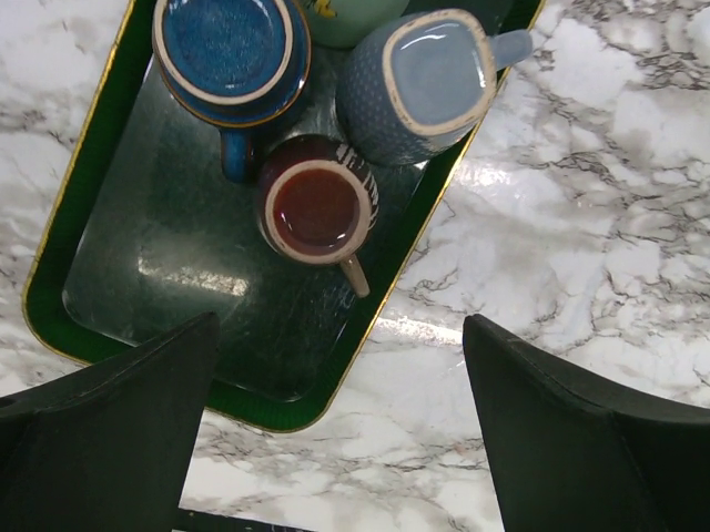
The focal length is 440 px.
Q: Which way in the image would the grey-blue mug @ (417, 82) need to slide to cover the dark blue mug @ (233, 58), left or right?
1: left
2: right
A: 1
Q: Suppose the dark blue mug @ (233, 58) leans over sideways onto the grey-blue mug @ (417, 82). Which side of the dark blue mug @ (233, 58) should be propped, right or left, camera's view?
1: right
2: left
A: 1
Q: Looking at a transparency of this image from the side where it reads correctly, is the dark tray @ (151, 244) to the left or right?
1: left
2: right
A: 1
